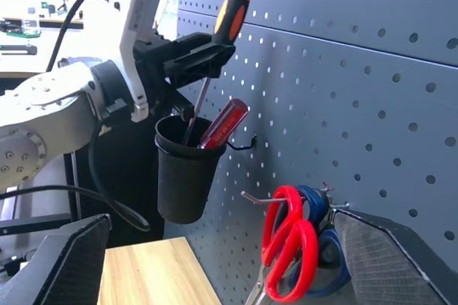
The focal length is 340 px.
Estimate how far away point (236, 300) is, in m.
0.46
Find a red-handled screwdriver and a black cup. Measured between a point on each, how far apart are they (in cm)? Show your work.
Red-handled screwdriver: pixel (221, 125), depth ≈ 33.3 cm
Black cup: pixel (183, 177), depth ≈ 36.3 cm
Difference across the image ≈ 6.3 cm
Depth difference = 36.3 - 33.3 = 3.0 cm
Distance = √(difference across the image² + depth difference²) = √(6.3² + 3.0²) = 7.0 cm
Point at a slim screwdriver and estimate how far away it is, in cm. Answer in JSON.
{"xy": [231, 18], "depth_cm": 29.5}
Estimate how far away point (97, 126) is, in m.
0.28
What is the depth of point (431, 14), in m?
0.18
